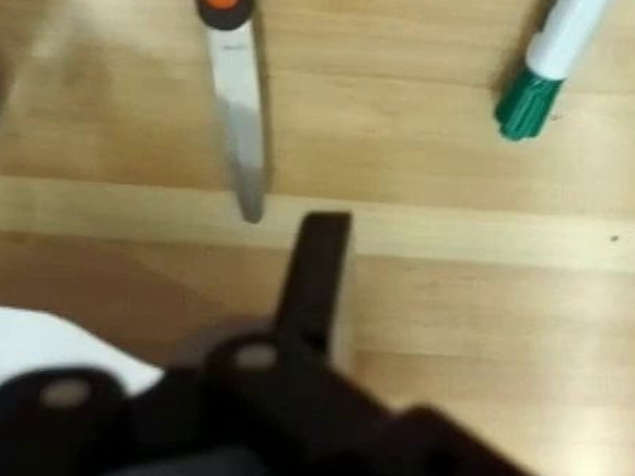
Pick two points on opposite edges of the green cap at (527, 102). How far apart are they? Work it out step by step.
Real size ≈ 2.5 cm
Edge pixels: (509, 139), (540, 77)
Size in the image = √((540 − 509)² + (139 − 77)²) = 69 px
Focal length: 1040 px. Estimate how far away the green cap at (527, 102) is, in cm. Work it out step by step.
Distance = focal length × real size ÷ size in the image = 1040 × 2.5 ÷ 69 = 37.7 cm
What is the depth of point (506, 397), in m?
0.456
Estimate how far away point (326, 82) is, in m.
0.364
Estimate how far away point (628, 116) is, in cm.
37.3
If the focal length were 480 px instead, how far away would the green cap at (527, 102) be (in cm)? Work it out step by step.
Distance = focal length × real size ÷ size in the image = 480 × 2.5 ÷ 69 = 17.4 cm
